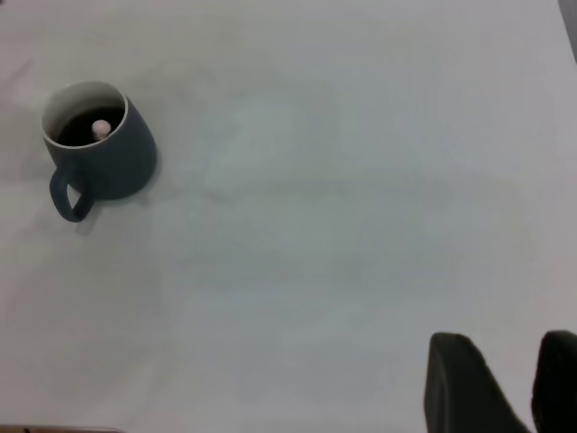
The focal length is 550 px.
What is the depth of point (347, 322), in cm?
49.3
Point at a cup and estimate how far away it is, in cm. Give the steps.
Pixel: (113, 162)
Edges: (62, 89), (118, 199)
Span in pixels = sqrt((118 - 62)^2 + (199 - 89)^2) = 123 px
Real span: about 11.5 cm
Distance = focal length * real span / span in pixels = 550 * 11.5 / 123 = 51.4 cm
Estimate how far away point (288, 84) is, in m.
0.631
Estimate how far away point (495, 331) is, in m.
0.488
